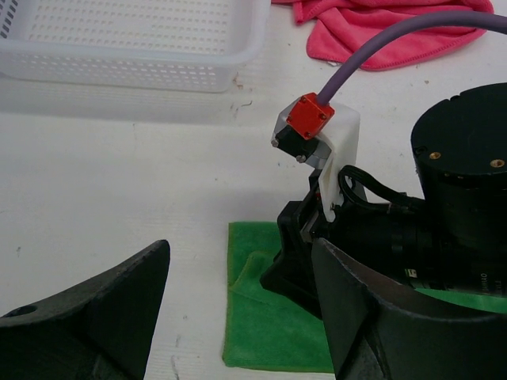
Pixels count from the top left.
Measured sideways from the fingers, the position of the green cloth at column 272, row 336 is 0.9 inches right.
Measured sideways from the fingers, the position of the towel at column 347, row 23 is 5.3 inches right.
Counting only the direction the gripper points, the green cloth at column 272, row 336 is ahead of the jaw tips by 0.8 inches.
